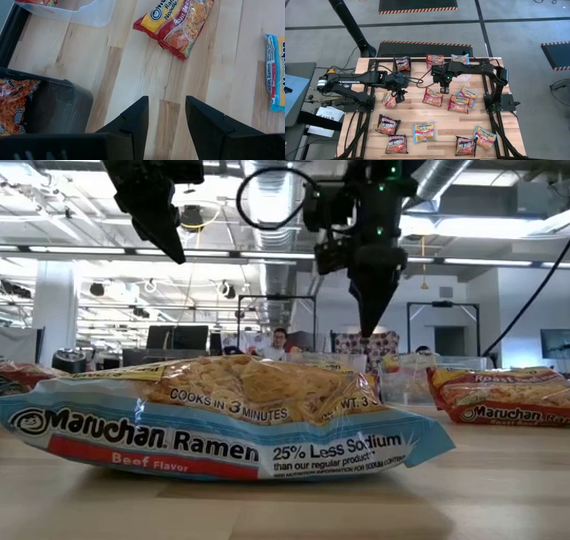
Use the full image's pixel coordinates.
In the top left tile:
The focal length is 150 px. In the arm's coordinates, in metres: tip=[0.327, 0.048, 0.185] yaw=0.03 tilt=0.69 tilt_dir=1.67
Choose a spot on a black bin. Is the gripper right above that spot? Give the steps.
Black bin: pixel (42, 107)
Going straight down, the gripper lands at: (164, 119)
Offset right in the image ≈ -0.231 m
Offset up in the image ≈ 0.023 m
Image right, in the arm's axes = (cos(yaw), sin(yaw)) = (cos(0.03), sin(0.03)) = (1.000, 0.030)
Image up, in the arm's axes = (-sin(yaw), cos(yaw)) = (-0.030, 1.000)
Move = offset right · image right + offset up · image up = -0.231 · (1.000, 0.030) + 0.023 · (-0.030, 1.000) = (-0.232, 0.016) m
New position = tip + move = (0.327, 0.048) + (-0.232, 0.016) = (0.095, 0.064) m
Length of the move = √((-0.232)² + 0.016²) = 0.233 m
Lined up (within 0.02 m)? 0.233 ≥ 0.02, so no
